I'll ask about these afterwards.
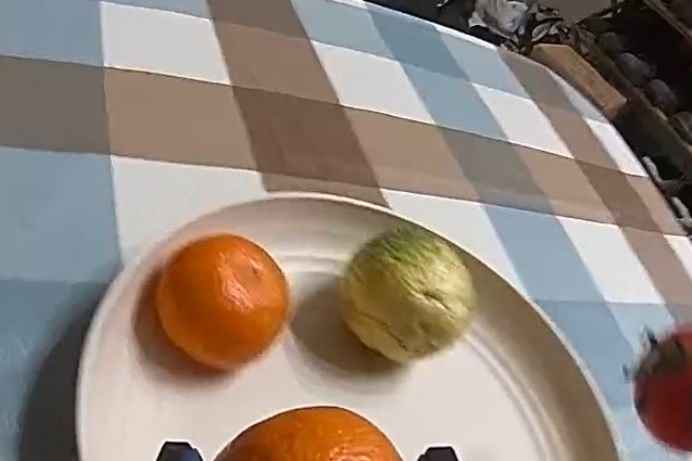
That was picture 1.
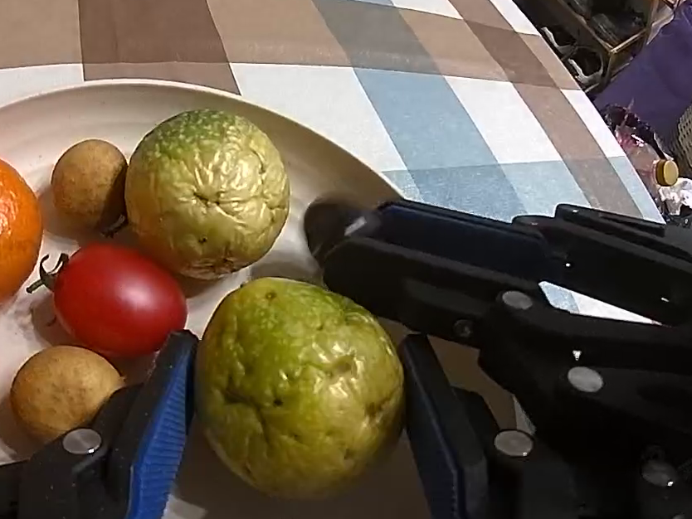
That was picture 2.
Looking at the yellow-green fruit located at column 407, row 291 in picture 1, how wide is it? 46 millimeters
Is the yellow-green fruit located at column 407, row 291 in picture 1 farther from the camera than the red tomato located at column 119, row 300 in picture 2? yes
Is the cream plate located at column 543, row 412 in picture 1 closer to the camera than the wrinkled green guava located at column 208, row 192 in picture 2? no
